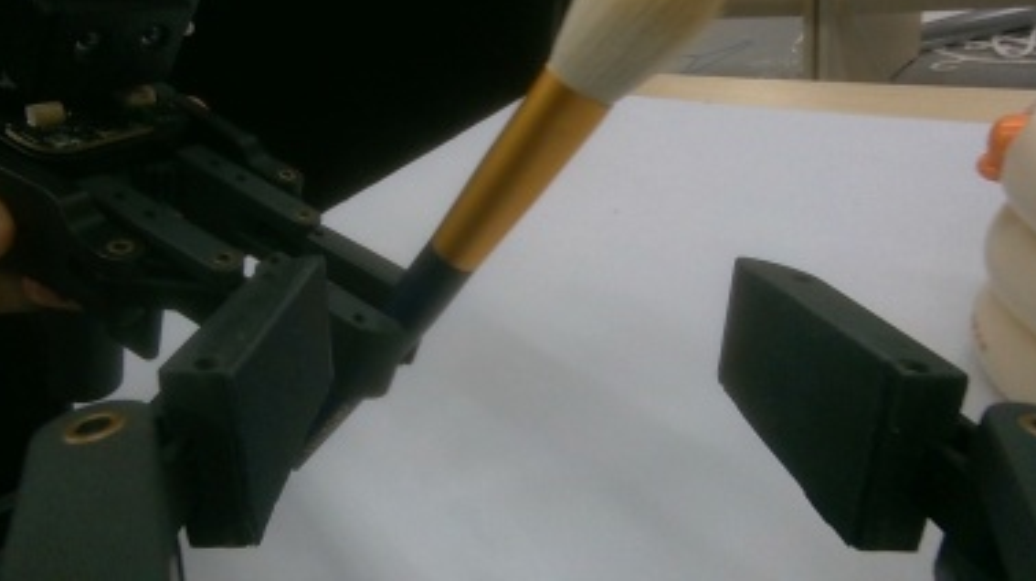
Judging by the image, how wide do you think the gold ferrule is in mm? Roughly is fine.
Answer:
Roughly 14 millimetres
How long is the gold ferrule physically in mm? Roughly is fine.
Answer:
Roughly 43 millimetres
